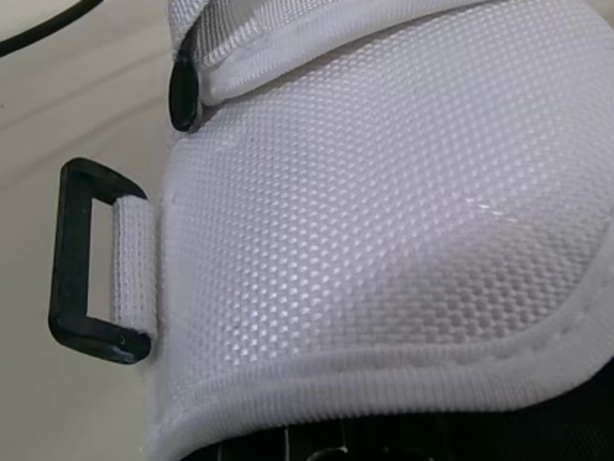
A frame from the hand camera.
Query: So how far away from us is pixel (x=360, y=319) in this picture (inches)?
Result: Roughly 2.4 in.
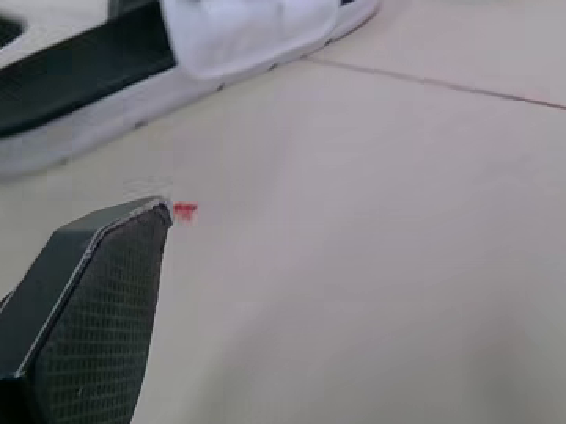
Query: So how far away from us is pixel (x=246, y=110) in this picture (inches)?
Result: Roughly 12.4 in.
